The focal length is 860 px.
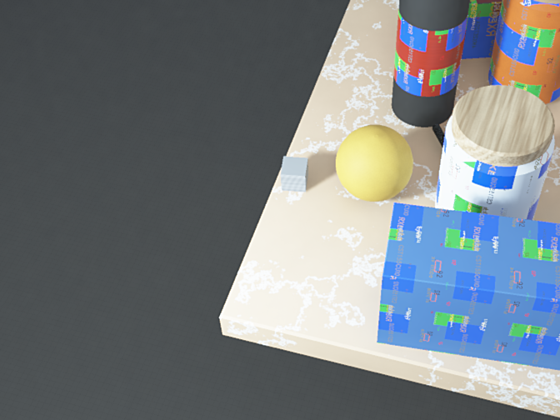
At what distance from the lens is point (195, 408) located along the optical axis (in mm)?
1569

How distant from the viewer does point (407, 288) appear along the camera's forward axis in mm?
602

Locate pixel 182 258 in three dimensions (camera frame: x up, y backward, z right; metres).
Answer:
(-0.101, -1.785, -0.201)

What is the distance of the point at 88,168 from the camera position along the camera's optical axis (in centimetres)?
195.7

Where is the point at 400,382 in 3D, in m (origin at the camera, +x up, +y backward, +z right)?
(-0.319, -1.582, 0.222)

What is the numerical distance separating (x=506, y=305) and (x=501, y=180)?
0.11 meters

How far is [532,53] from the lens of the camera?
0.77m

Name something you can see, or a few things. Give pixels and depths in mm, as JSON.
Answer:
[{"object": "box", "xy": [502, 288], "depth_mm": 585}, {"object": "block", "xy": [294, 174], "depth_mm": 753}, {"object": "jar", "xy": [496, 152], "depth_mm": 635}]

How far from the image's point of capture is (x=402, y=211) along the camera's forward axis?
63.2 centimetres

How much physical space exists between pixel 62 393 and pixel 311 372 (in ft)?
1.51

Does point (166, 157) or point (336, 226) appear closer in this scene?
point (336, 226)

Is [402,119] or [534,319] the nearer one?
[534,319]

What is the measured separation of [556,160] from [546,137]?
0.484ft

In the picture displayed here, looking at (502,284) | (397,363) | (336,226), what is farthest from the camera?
(336,226)

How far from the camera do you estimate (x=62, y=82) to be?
2146 millimetres

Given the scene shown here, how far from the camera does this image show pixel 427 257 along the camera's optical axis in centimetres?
60.4

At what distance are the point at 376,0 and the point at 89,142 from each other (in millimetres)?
1204

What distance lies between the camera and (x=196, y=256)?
178.7cm
